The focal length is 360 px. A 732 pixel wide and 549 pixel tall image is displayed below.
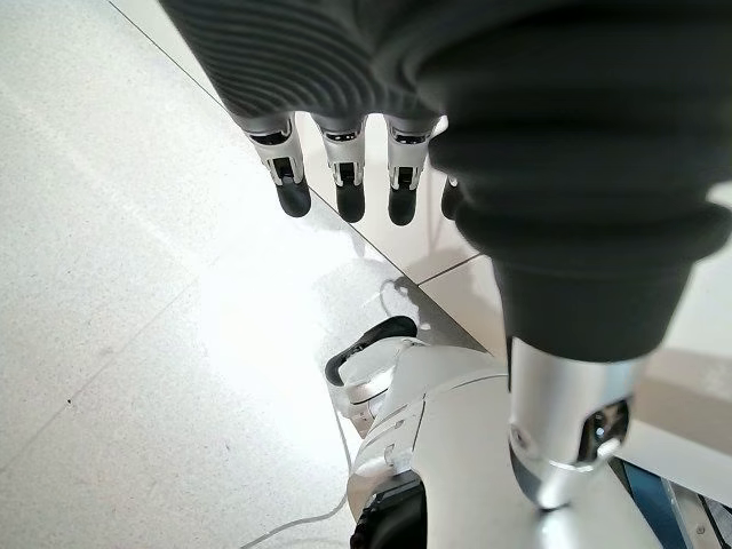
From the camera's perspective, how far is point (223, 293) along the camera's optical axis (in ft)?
2.06

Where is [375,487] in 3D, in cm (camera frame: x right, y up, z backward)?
(0.1, -9.4, -17.6)

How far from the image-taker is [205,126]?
637mm

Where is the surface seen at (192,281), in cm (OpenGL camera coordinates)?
(-31.3, 2.3, -62.2)

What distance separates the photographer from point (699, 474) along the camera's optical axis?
415 mm

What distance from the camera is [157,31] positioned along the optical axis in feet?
2.00

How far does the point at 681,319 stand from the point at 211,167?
2.229ft

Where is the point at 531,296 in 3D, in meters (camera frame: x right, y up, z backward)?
(0.028, 0.000, -0.065)

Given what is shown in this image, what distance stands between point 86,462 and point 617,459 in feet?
2.79

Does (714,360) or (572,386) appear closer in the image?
(572,386)

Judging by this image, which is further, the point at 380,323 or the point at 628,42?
the point at 380,323

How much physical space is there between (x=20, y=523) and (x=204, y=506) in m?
0.30

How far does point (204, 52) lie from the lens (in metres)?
0.07

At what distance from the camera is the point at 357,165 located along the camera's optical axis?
0.17 metres

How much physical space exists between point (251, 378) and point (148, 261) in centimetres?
26.6

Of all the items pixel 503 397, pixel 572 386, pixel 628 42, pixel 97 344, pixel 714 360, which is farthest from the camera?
pixel 97 344

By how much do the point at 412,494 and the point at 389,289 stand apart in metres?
0.51

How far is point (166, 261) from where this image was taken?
0.62 m

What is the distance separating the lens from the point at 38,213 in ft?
1.97

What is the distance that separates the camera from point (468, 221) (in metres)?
0.07

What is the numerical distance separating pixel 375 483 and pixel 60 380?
66.7 centimetres

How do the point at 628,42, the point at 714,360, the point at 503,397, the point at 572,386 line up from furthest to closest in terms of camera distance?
1. the point at 714,360
2. the point at 503,397
3. the point at 572,386
4. the point at 628,42
